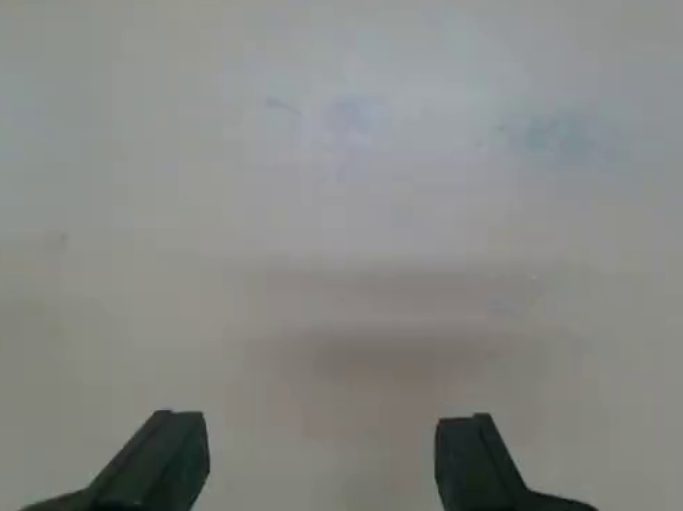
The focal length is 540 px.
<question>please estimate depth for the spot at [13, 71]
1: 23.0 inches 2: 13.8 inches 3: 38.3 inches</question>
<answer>1: 23.0 inches</answer>
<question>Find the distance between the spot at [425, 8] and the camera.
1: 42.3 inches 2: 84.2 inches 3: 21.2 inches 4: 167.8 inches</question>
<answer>3: 21.2 inches</answer>
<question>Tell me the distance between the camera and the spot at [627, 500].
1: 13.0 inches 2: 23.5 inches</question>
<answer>2: 23.5 inches</answer>
